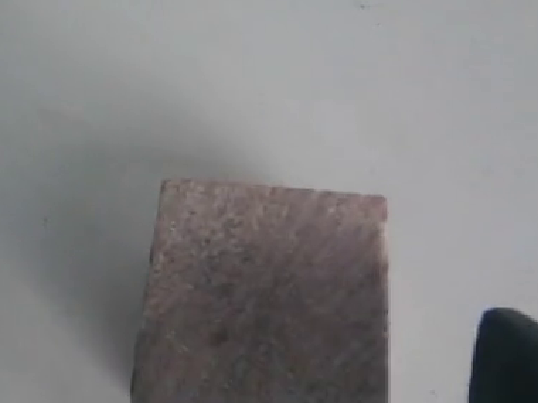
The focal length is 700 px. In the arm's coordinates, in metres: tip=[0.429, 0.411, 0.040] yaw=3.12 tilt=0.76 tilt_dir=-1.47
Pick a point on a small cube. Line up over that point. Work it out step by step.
Small cube: pixel (265, 325)
Spot straight below the gripper: (219, 354)
Offset right in the image ≈ 0.009 m
Offset up in the image ≈ 0.005 m
Image right, in the arm's axes = (cos(yaw), sin(yaw)) = (cos(3.12), sin(3.12)) = (-1.000, 0.022)
Image up, in the arm's axes = (-sin(yaw), cos(yaw)) = (-0.022, -1.000)
Move = offset right × image right + offset up × image up = 0.009 × (-1.000, 0.022) + 0.005 × (-0.022, -1.000) = (-0.009, -0.005) m
Goal = tip + move = (0.429, 0.411) + (-0.009, -0.005) = (0.420, 0.406) m
Distance to move = √((-0.009)² + (-0.005)²) = 0.010 m
Lined up before moving (within 0.02 m)? 0.010 < 0.02, so yes
